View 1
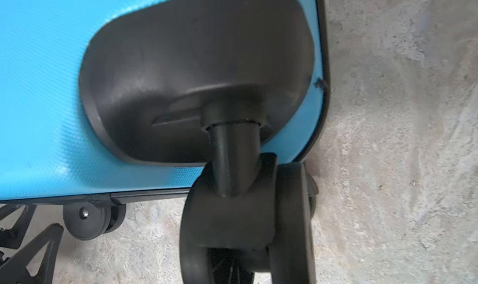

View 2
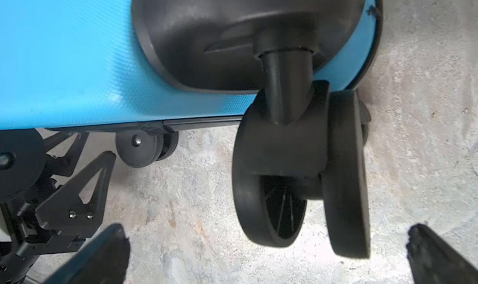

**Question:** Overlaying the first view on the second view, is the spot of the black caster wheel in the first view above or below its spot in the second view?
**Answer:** below

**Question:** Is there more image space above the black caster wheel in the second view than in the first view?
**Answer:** no

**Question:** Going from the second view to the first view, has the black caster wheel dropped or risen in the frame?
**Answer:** dropped

